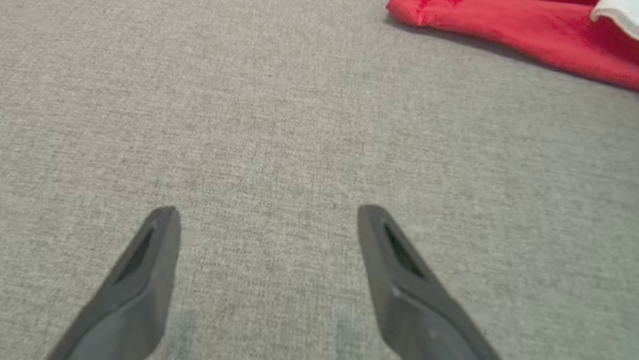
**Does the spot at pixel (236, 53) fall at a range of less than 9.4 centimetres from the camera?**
no

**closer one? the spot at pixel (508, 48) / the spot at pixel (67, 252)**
spot at pixel (67, 252)

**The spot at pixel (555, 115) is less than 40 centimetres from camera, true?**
yes

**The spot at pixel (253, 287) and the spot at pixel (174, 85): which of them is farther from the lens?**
spot at pixel (174, 85)

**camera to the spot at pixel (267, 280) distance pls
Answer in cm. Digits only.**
13.9

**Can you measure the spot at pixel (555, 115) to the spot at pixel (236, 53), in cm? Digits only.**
14.6

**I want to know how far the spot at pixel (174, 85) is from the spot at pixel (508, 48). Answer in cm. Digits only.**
16.9

